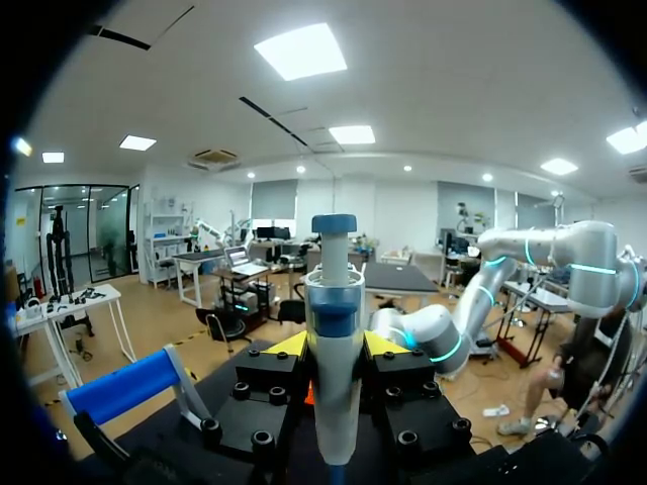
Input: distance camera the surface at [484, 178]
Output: 3.67 m
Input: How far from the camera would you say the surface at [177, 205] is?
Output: 3.91 m
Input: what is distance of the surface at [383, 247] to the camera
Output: 5.17 m
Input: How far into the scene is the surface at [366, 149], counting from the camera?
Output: 3.43 m
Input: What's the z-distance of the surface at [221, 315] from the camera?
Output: 1.24 m
